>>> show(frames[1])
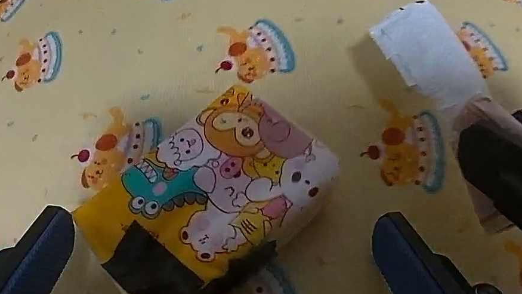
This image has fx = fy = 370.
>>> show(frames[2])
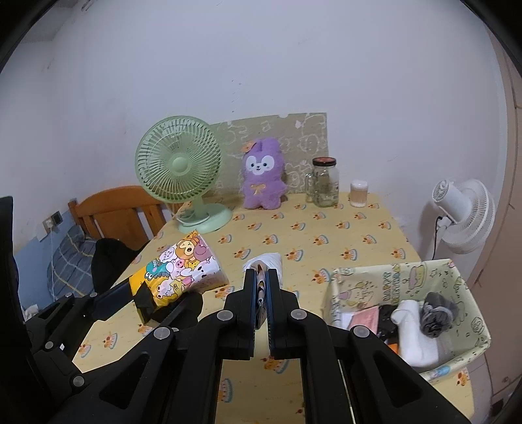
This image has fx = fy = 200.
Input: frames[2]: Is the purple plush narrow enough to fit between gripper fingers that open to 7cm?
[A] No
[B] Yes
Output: [A]
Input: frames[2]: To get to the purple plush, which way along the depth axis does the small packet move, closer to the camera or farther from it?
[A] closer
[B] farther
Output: [B]
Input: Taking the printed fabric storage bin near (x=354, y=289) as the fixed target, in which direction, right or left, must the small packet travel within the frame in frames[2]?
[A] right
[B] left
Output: [A]
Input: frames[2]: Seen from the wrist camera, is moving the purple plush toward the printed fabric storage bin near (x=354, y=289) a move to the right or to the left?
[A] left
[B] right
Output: [B]
